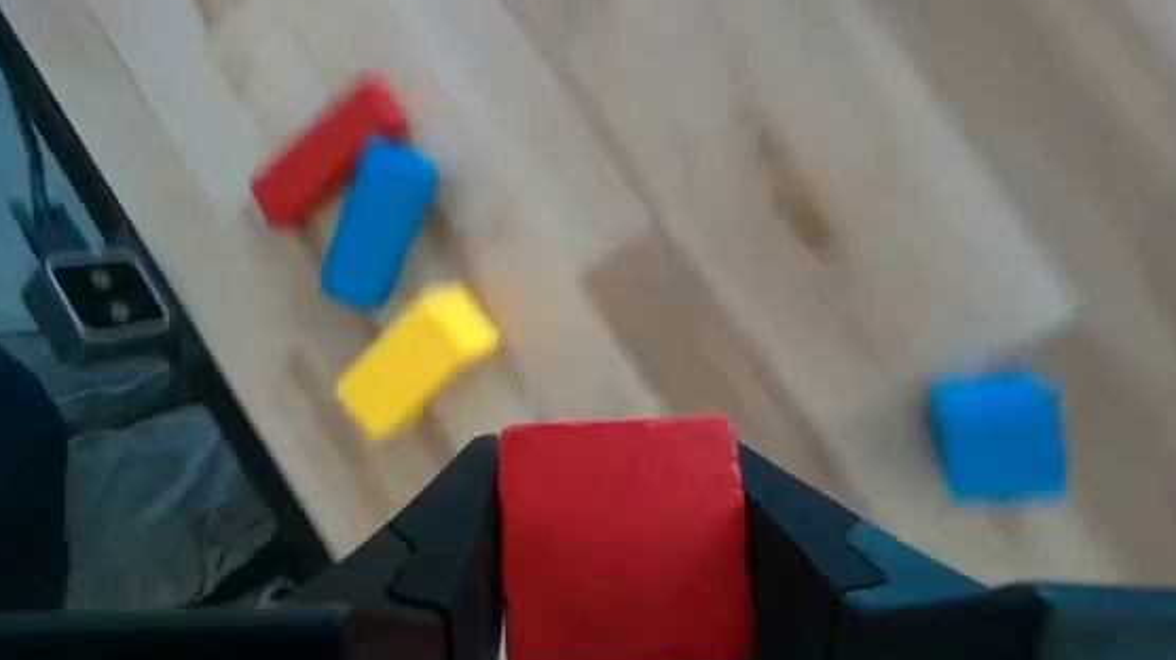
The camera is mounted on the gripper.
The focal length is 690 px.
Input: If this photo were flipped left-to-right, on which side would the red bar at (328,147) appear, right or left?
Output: right
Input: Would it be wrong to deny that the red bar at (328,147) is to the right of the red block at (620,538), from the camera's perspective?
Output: no
